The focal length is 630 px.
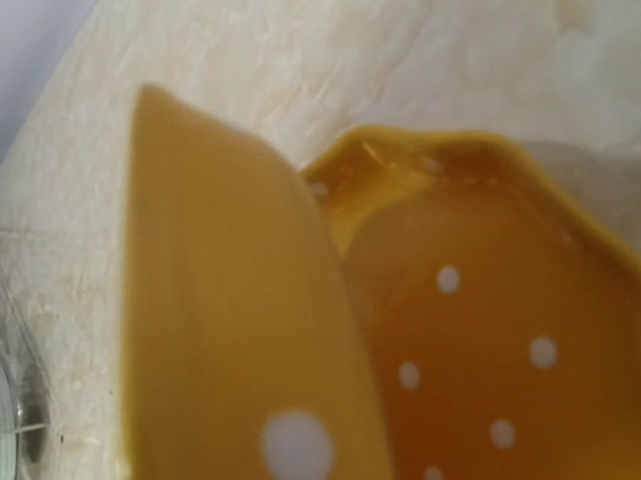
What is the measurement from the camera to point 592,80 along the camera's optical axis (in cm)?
15.9

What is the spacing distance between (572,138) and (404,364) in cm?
8.0

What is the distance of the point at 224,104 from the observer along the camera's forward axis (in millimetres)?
299

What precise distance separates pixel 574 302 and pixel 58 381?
42.8 cm

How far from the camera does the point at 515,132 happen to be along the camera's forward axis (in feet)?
0.58

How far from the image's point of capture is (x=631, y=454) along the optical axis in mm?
133

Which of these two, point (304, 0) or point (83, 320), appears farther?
point (83, 320)

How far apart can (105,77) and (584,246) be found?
0.37 metres

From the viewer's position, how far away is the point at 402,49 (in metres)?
0.21

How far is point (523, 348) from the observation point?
6.21 inches

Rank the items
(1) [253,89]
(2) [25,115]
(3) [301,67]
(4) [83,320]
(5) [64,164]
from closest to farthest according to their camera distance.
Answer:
1. (3) [301,67]
2. (1) [253,89]
3. (4) [83,320]
4. (5) [64,164]
5. (2) [25,115]

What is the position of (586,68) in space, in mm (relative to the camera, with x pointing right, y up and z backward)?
(72, 46, -160)

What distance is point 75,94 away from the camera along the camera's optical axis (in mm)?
476

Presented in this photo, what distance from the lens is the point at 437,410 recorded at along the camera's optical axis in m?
0.17

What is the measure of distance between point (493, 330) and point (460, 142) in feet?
0.19

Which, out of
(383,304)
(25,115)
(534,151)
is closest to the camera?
(534,151)

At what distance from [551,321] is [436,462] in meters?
0.05

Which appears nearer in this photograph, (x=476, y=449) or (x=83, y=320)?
(x=476, y=449)

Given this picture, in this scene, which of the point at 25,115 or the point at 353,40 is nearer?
the point at 353,40

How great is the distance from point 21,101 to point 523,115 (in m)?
0.61

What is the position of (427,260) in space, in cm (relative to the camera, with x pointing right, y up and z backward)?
(3.2, -0.6, -18.4)

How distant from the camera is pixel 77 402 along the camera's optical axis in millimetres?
434

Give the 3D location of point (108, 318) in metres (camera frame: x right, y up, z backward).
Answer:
(-0.138, -0.051, -0.394)
